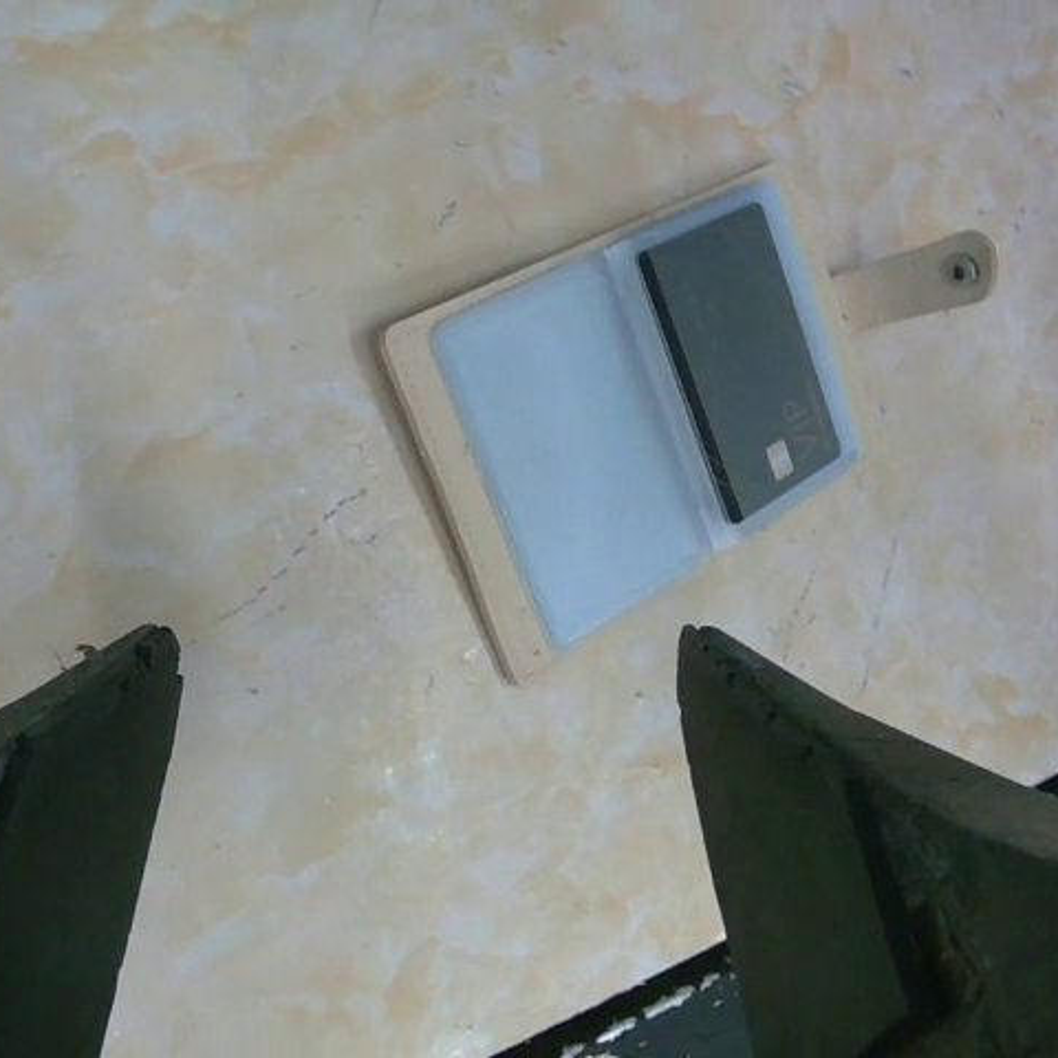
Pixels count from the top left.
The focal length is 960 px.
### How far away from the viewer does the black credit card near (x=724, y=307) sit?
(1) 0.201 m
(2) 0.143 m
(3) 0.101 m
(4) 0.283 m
(4) 0.283 m

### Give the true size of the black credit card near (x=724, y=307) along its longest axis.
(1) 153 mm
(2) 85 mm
(2) 85 mm

